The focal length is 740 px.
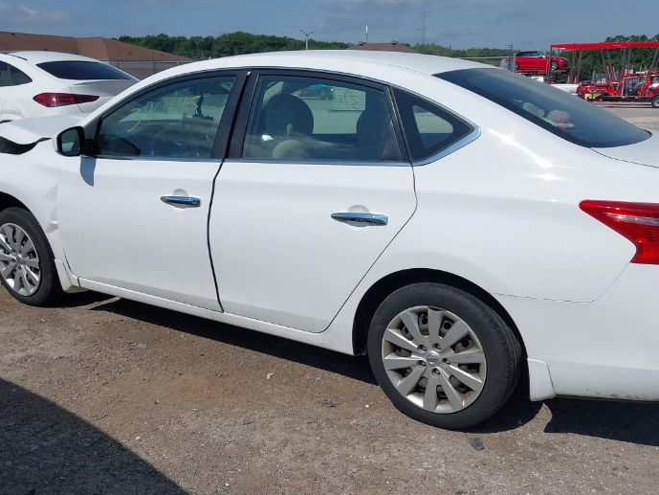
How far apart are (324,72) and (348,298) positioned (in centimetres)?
118

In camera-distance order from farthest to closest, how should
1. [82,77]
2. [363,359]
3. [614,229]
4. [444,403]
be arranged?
[82,77] > [363,359] > [444,403] > [614,229]

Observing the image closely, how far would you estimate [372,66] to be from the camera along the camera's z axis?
12.0 feet

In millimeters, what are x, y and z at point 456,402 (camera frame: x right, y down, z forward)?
(596, 726, 3420)

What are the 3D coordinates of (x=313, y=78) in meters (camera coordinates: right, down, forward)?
(-0.08, -0.87, 3.85)

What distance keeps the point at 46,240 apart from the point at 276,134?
1.97m

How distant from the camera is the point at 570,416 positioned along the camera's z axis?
370 centimetres

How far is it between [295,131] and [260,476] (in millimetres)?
1761

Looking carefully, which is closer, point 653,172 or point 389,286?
point 653,172

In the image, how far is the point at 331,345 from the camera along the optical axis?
3771 mm

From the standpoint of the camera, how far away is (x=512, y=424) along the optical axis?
3615 millimetres

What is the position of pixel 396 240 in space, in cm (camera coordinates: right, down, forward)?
(31, -3, 336)

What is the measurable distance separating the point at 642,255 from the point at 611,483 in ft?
3.30

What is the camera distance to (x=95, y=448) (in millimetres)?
3433

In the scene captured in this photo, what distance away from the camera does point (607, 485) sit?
308 centimetres

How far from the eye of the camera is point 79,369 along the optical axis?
430 centimetres

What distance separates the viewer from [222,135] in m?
4.03

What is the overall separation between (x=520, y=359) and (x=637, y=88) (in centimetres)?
3465

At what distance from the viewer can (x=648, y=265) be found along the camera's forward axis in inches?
113

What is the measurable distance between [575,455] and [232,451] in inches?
62.2

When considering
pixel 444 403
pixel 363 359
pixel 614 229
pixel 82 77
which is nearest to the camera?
pixel 614 229

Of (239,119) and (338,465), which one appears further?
(239,119)

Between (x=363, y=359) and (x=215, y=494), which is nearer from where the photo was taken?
(x=215, y=494)
